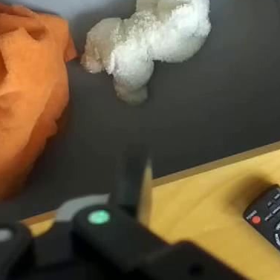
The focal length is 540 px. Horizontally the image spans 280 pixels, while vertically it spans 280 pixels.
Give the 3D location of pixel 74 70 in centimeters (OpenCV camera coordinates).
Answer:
(-9.2, -10.0, 78.0)

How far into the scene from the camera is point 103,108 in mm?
795

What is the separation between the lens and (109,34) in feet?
2.313

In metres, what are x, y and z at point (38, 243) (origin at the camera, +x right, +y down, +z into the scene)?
(-0.021, 0.022, 0.119)

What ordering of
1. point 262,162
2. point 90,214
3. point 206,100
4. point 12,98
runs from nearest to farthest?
point 90,214 < point 262,162 < point 12,98 < point 206,100

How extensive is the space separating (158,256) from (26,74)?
0.575 meters

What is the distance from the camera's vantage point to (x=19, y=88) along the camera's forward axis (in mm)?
647

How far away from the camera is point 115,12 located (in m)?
0.751

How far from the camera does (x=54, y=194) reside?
847 millimetres

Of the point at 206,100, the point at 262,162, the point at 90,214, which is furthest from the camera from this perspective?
the point at 206,100

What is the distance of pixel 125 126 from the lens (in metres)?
0.799

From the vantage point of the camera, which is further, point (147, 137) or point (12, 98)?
point (147, 137)

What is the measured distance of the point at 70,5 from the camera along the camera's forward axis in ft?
2.474

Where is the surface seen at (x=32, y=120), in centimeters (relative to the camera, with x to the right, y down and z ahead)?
(-12.9, -2.4, 67.5)

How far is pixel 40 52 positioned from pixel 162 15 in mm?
154

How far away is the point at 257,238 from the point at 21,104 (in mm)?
314

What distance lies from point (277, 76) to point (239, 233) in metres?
0.268

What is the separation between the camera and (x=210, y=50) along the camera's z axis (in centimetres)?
74.9

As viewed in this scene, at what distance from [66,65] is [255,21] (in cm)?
27.2

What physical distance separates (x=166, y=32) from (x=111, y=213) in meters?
0.568

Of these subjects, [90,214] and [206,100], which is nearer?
[90,214]

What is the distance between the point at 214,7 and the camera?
0.731 m
